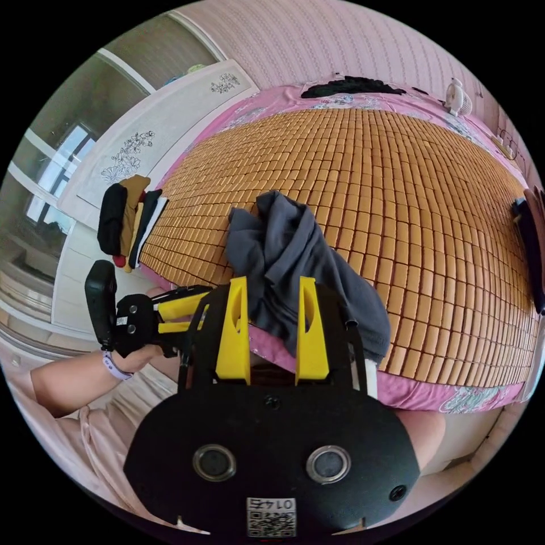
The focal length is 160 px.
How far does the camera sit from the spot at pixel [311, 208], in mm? Around 288 millimetres.
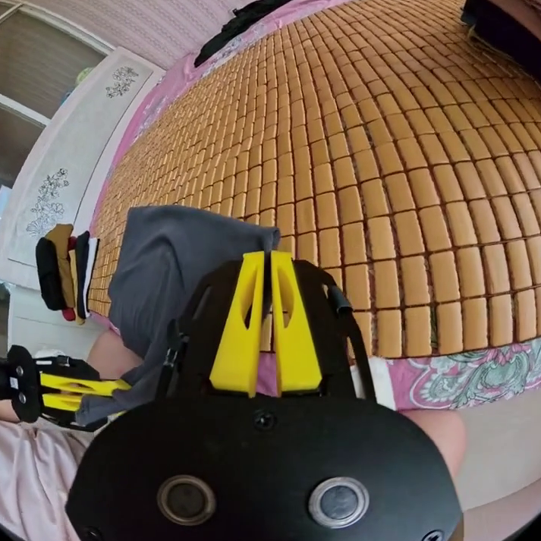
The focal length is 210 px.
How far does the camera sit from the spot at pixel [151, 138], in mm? Around 680 millimetres.
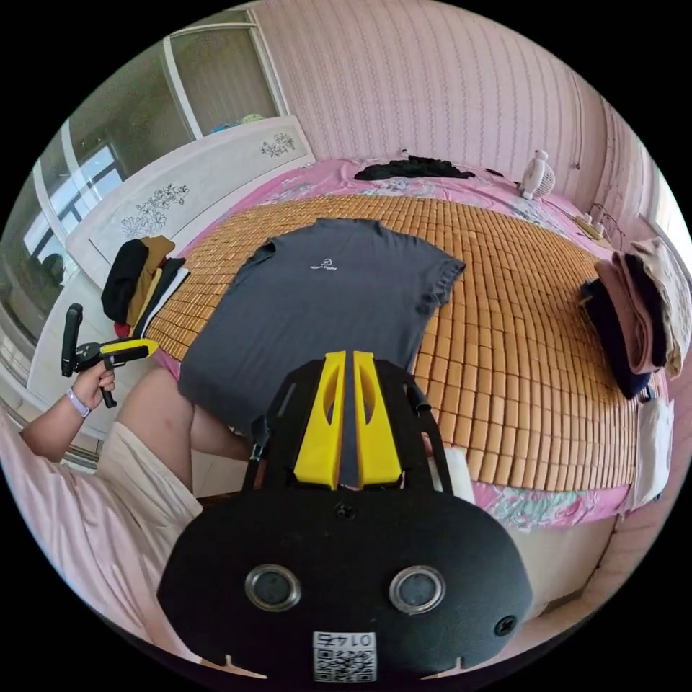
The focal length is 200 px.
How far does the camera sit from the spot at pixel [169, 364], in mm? Around 420 millimetres.
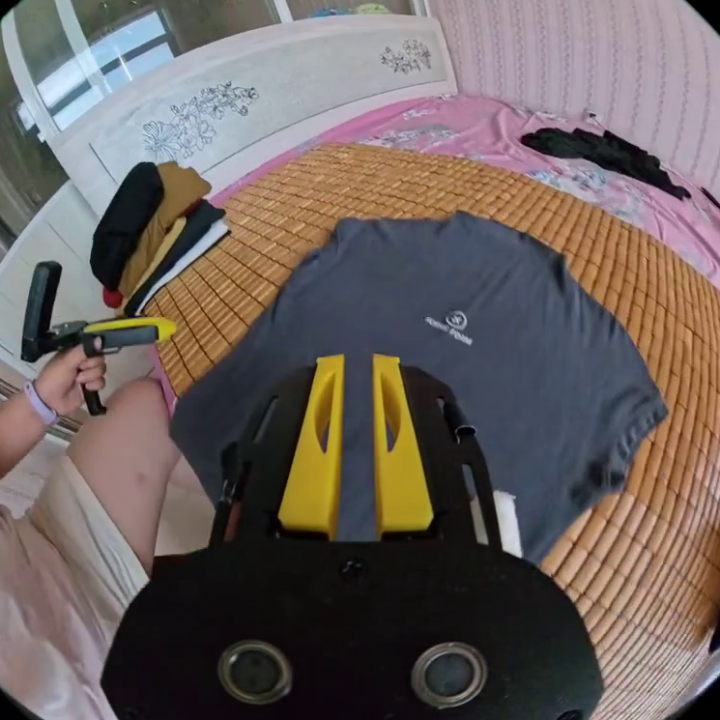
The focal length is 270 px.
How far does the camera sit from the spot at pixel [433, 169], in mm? Around 583 millimetres.
